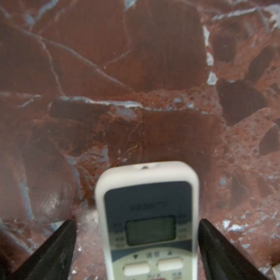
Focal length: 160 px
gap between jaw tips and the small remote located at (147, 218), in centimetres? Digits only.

1.9

